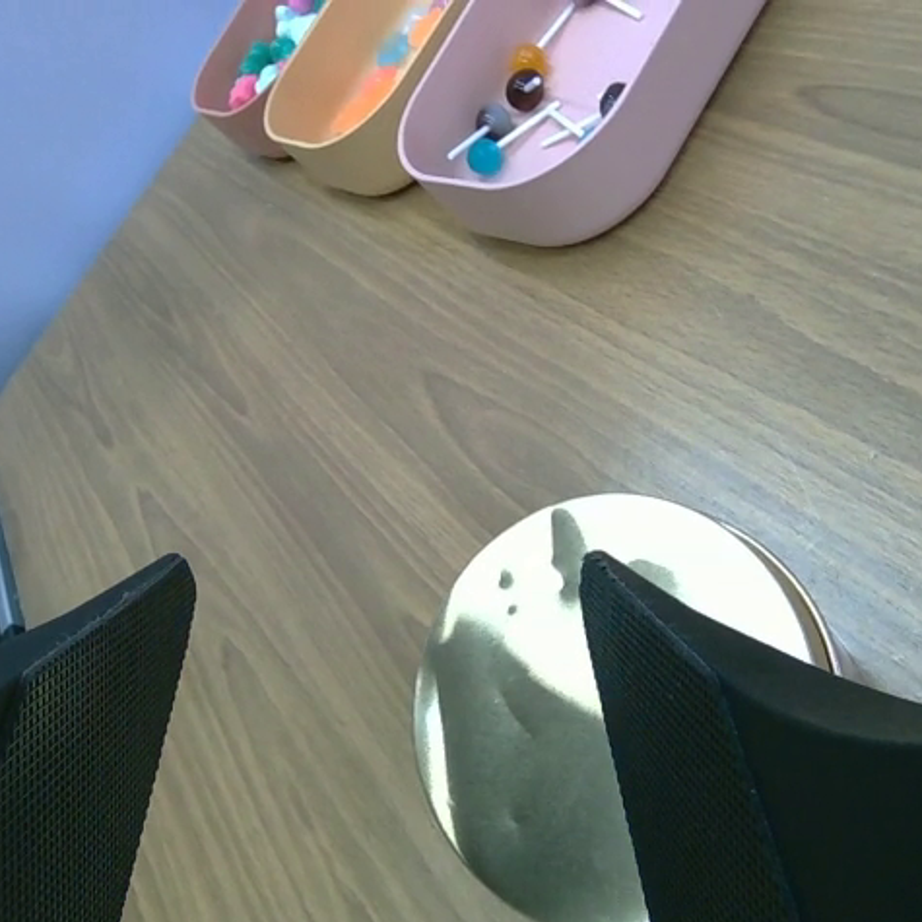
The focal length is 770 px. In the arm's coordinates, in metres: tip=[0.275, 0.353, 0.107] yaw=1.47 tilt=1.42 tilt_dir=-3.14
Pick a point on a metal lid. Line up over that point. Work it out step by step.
Metal lid: pixel (513, 752)
Spot straight below the gripper: (463, 610)
Error right in the image: about 0.009 m
Error up in the image: about -0.030 m
Image right, in the arm's axes = (cos(yaw), sin(yaw)) = (cos(1.47), sin(1.47)) = (0.101, 0.995)
Image up, in the arm's axes = (-sin(yaw), cos(yaw)) = (-0.995, 0.101)
Move = error right * image right + error up * image up = 0.009 * (0.101, 0.995) + (-0.030) * (-0.995, 0.101) = (0.031, 0.006) m
Goal = tip + move = (0.275, 0.353) + (0.031, 0.006) = (0.306, 0.359) m
Distance to move = sqrt(0.031^2 + 0.006^2) = 0.032 m
Lined up to begin with (within 0.02 m)? 0.032 >= 0.02, so no
